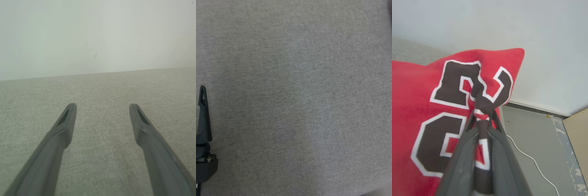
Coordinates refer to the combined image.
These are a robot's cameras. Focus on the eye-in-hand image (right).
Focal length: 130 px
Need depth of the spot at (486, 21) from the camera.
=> 15.5 inches
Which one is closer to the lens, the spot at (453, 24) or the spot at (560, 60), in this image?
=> The spot at (453, 24)
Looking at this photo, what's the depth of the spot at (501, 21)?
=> 15.5 inches
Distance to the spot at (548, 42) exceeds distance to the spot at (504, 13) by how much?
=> 2.5 inches
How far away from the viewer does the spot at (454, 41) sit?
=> 16.8 inches
